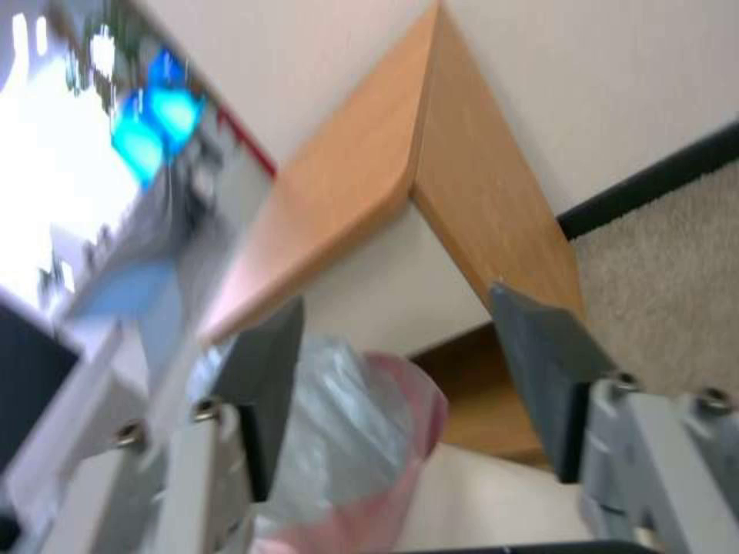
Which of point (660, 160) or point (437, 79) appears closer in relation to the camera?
point (437, 79)

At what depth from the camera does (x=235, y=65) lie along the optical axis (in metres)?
0.678

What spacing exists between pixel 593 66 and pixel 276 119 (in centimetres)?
55.2

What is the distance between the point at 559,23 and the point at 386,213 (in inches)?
17.04

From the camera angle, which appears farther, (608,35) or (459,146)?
(608,35)

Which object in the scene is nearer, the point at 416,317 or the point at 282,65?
the point at 416,317

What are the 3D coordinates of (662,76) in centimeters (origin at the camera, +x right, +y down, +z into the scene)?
(46.3, -23.9, 58.6)

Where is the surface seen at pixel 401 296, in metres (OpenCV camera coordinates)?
(0.035, 0.015, 0.419)

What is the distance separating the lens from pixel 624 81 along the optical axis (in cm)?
59.8

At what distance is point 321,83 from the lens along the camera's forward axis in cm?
67.1

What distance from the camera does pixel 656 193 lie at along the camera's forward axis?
26.53 inches

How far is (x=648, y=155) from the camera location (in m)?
0.662

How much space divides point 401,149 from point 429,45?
177mm

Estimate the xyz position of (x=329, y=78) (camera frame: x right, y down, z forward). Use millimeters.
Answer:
(-70, -266, 665)

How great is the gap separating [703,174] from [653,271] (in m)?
0.160

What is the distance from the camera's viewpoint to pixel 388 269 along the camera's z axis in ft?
1.300

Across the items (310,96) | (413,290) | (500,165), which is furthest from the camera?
(310,96)

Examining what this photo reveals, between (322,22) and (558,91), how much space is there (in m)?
0.400

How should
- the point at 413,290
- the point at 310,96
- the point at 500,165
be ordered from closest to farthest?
the point at 413,290 < the point at 500,165 < the point at 310,96

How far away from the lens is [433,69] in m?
0.459

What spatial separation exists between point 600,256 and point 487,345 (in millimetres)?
250

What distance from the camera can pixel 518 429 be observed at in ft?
1.873

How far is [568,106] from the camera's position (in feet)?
2.076
